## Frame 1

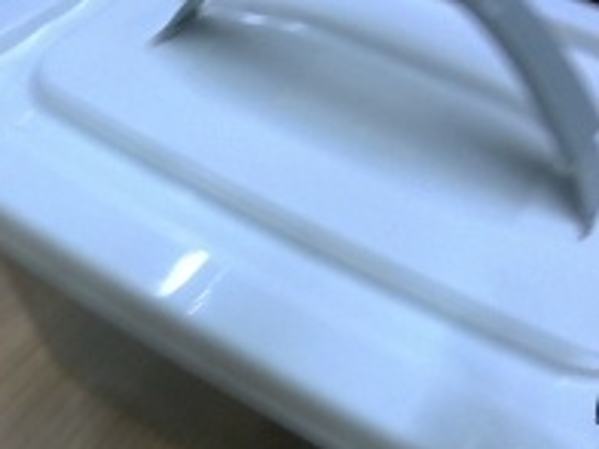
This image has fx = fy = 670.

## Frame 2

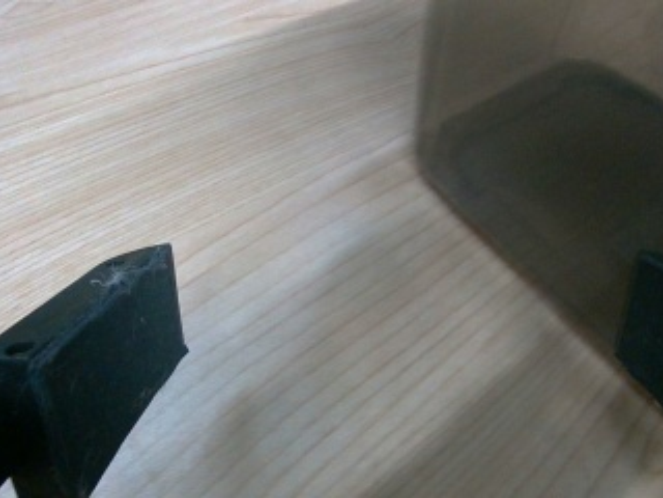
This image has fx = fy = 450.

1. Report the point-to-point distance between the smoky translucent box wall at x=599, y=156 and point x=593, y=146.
6 millimeters
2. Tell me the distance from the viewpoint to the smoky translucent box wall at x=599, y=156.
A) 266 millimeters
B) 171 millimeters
B) 171 millimeters
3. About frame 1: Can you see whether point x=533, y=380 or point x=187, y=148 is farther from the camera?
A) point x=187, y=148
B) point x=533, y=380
A) point x=187, y=148
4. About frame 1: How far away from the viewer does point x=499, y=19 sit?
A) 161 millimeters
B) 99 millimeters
A) 161 millimeters
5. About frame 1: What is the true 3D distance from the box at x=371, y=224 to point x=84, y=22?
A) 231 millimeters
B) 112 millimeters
B) 112 millimeters
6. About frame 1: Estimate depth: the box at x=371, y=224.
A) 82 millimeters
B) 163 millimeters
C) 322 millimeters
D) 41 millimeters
B) 163 millimeters
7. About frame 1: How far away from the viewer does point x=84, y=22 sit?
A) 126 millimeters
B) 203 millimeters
B) 203 millimeters
